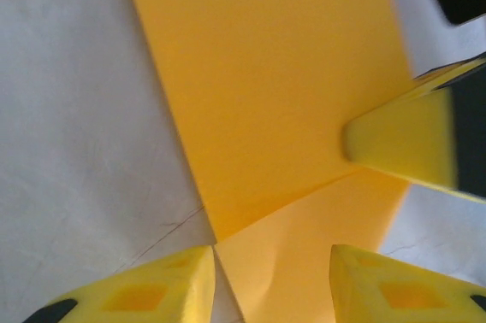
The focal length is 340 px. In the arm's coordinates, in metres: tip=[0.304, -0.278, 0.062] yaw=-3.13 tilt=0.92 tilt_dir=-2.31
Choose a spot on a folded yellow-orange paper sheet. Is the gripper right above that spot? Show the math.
Folded yellow-orange paper sheet: at (264, 76)
Going straight down, the gripper lands at: (195, 247)
Gap right in the image ~ 0.022 m
Gap up in the image ~ 0.067 m
Image right, in the arm's axes = (cos(yaw), sin(yaw)) = (cos(-3.13), sin(-3.13)) = (-1.000, -0.012)
Image up, in the arm's axes = (-sin(yaw), cos(yaw)) = (0.012, -1.000)
Move = gap right * image right + gap up * image up = 0.022 * (-1.000, -0.012) + 0.067 * (0.012, -1.000) = (-0.021, -0.067) m
Goal = tip + move = (0.304, -0.278) + (-0.021, -0.067) = (0.283, -0.345) m
Distance to move = sqrt((-0.021)**2 + (-0.067)**2) = 0.070 m
Lined up (within 0.02 m)? 0.070 >= 0.02, so no
